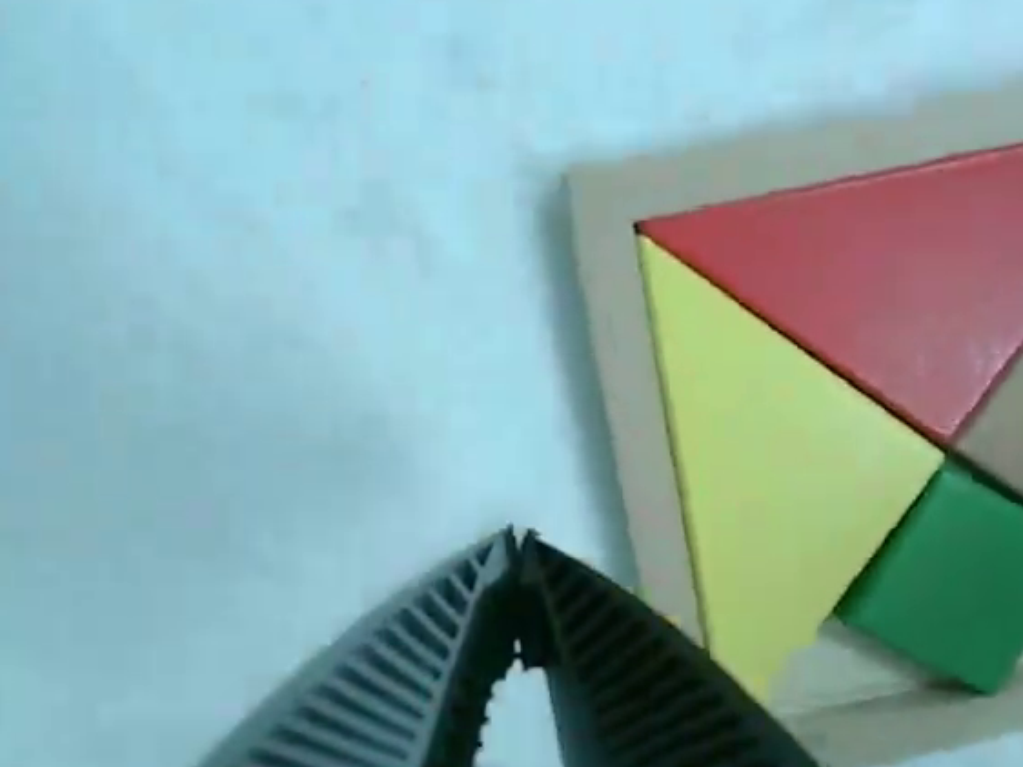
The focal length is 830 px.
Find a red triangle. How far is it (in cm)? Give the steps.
Position in the image: (914, 276)
Edges: (892, 171), (946, 441)
Size in the image = √((946 − 892)² + (441 − 171)²) = 275 px
Physical size ≈ 4.8 cm
Depth = focal length × physical size / size in the image = 830 × 4.8 / 275 = 14.5 cm
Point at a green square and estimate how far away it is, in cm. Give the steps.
Position in the image: (971, 574)
Edges: (912, 659), (1013, 501)
Size in the image = √((1013 − 912)² + (659 − 501)²) = 188 px
Physical size ≈ 3.4 cm
Depth = focal length × physical size / size in the image = 830 × 3.4 / 188 = 15.0 cm
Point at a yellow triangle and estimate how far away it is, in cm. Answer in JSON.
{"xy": [801, 474], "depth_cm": 14.4}
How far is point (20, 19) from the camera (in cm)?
12.3
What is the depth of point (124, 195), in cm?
13.0
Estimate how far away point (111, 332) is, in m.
0.136
